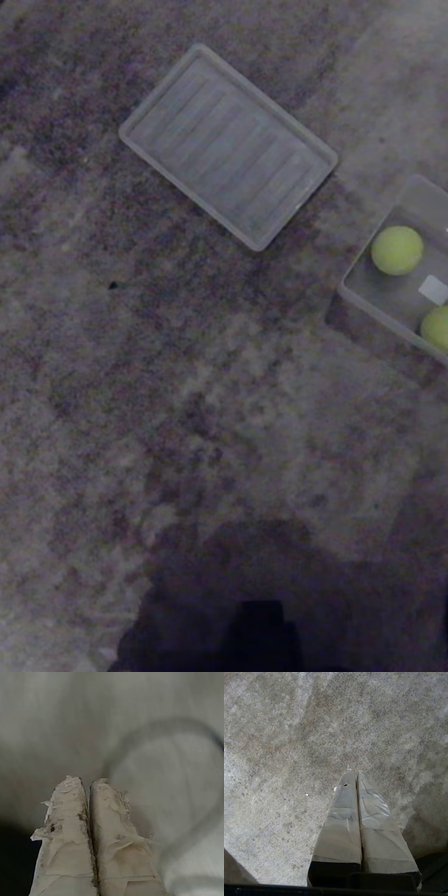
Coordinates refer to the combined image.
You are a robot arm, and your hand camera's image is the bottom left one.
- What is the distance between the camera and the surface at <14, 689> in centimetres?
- 45.9 cm
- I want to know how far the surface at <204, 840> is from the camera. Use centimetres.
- 53.8 cm
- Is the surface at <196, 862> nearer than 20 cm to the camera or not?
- No
